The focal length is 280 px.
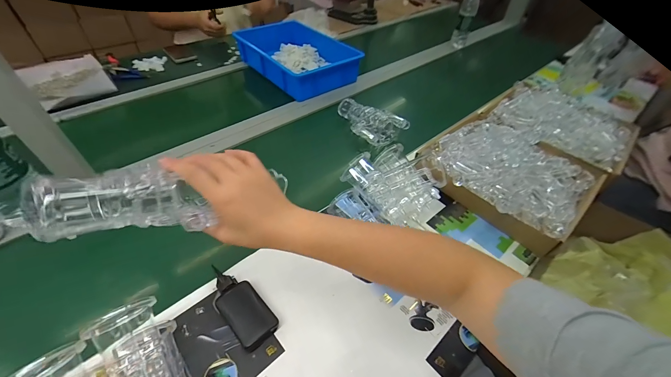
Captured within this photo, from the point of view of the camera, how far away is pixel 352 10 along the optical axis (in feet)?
4.732

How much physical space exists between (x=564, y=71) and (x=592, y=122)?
1.649 feet

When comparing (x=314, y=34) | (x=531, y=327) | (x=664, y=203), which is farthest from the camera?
(x=314, y=34)

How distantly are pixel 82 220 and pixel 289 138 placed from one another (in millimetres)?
731

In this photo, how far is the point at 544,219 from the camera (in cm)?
51.7

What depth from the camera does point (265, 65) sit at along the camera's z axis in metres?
0.915

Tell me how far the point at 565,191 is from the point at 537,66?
41.34 inches

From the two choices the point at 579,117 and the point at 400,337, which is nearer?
the point at 400,337

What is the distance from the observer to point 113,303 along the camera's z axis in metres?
0.751

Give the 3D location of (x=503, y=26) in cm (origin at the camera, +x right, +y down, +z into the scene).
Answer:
(92.2, -89.1, 155.5)

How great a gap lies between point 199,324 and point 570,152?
2.738 feet

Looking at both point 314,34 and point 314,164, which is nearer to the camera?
point 314,164

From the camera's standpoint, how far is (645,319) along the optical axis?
1.989 feet

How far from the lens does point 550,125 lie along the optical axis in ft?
2.331

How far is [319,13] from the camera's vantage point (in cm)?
124.1

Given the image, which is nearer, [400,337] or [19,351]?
[400,337]

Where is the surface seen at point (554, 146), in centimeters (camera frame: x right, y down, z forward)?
(51.6, -9.8, 66.6)

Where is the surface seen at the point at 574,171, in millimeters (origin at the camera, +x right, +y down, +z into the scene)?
(513, -37, 606)

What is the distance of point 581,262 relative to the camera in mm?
582

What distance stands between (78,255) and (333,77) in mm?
834

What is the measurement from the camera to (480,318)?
296 mm

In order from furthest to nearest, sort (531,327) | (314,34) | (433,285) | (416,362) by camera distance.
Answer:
1. (314,34)
2. (416,362)
3. (433,285)
4. (531,327)

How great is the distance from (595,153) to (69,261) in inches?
50.07
